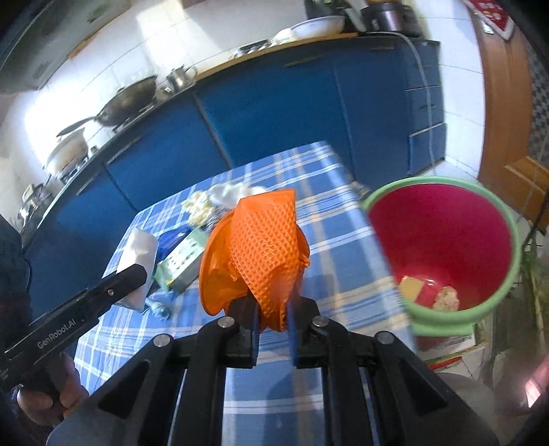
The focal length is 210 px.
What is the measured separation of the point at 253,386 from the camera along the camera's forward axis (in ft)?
0.465

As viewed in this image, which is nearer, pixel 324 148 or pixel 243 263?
pixel 243 263

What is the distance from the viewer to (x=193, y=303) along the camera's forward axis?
9.28 inches

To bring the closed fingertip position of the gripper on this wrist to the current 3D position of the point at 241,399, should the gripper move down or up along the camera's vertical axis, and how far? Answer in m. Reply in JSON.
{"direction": "down", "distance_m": 0.112}

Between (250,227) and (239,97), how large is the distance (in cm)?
60.7

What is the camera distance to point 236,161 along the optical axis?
26.83 inches

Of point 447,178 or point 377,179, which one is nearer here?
point 447,178

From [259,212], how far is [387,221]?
0.284 m

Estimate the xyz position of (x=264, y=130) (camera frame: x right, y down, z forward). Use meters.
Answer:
(-0.025, -0.319, 0.646)

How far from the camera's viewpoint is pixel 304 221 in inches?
10.44

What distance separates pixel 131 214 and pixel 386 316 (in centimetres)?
81.1

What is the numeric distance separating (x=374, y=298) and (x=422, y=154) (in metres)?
1.165

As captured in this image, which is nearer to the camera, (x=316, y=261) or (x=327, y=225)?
(x=316, y=261)

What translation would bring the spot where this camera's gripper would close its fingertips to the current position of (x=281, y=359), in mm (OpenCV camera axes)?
(7, 75, 24)

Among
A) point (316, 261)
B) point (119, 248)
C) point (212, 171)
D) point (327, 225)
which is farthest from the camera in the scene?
point (212, 171)

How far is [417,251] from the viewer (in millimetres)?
360

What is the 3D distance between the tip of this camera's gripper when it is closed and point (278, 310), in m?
0.032

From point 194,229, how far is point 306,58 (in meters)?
0.642

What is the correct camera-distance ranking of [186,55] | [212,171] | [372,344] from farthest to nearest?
[186,55], [212,171], [372,344]

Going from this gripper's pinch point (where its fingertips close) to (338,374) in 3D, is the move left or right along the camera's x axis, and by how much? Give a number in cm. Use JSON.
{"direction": "right", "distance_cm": 1.9}

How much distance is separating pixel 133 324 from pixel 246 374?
0.207 m

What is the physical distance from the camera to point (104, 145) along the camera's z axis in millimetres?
488

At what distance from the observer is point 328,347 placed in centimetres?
6.3

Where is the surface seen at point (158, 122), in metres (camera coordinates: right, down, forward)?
(-0.351, -0.321, 0.523)

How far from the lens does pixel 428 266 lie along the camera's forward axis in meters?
0.362

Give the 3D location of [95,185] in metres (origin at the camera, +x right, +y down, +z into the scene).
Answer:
(-0.628, -0.150, 0.542)

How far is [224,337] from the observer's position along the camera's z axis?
0.070m
